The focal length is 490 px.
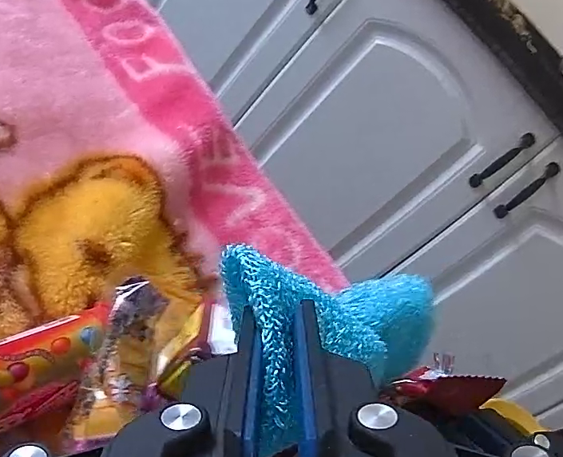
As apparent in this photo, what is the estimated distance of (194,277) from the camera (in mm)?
251

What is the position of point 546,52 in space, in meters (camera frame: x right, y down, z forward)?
(0.639, -0.415, 1.003)

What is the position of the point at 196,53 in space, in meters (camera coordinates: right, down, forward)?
(-0.170, -0.348, 0.930)

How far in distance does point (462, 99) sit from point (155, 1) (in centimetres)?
66.3

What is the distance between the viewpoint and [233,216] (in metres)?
0.298

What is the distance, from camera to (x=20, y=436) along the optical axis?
0.147 metres

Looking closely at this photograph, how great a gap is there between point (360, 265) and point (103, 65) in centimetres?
66.7

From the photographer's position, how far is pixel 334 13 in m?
0.760

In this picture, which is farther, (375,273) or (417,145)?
(375,273)

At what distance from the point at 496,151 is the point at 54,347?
2.291ft

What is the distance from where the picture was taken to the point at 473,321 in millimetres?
799

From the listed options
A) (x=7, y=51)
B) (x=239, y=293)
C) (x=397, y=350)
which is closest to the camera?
(x=239, y=293)

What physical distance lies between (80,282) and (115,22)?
226mm

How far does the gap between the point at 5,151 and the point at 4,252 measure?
0.190 feet

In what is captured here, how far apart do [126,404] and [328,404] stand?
89 mm

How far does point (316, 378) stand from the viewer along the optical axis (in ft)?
0.297

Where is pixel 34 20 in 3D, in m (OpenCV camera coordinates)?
(-0.165, -0.138, 0.278)

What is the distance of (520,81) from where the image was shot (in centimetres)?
63.9

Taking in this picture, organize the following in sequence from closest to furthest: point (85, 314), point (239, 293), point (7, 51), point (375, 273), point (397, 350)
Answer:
point (239, 293)
point (85, 314)
point (397, 350)
point (7, 51)
point (375, 273)

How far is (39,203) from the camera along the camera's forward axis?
0.698ft

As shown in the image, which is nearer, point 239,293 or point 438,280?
point 239,293

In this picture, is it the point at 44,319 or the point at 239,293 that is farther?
the point at 44,319

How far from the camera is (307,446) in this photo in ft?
0.245
